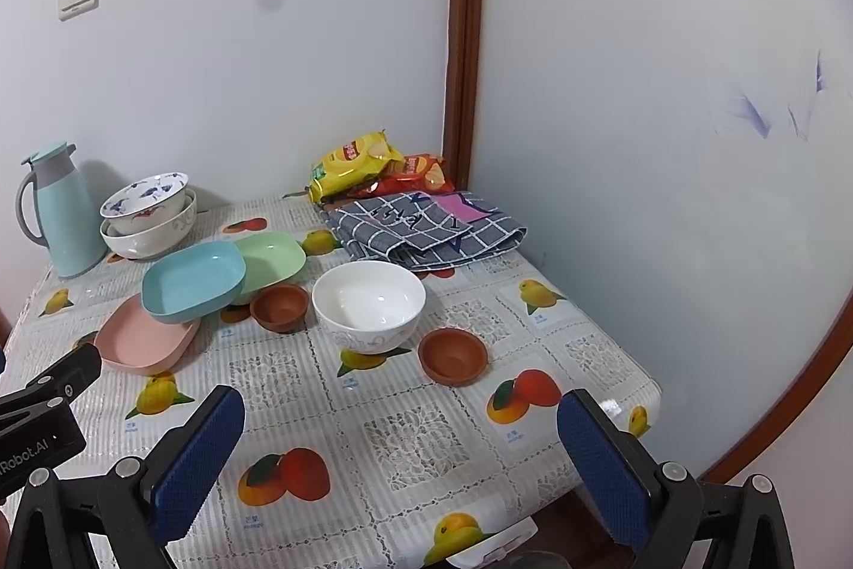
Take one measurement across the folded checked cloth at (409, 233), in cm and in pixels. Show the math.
Physical span: about 30.1 cm
Endpoints: (333, 233), (526, 233)
Apparent span = 526 - 333 = 193 px
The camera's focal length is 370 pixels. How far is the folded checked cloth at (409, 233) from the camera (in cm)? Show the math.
Depth = focal length * physical span / apparent span = 370 * 30.1 / 193 = 57.7 cm
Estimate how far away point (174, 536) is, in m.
0.058
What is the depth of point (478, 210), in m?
0.607
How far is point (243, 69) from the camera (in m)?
0.577
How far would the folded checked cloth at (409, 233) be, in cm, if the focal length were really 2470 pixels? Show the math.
Depth = focal length * physical span / apparent span = 2470 * 30.1 / 193 = 385.2 cm
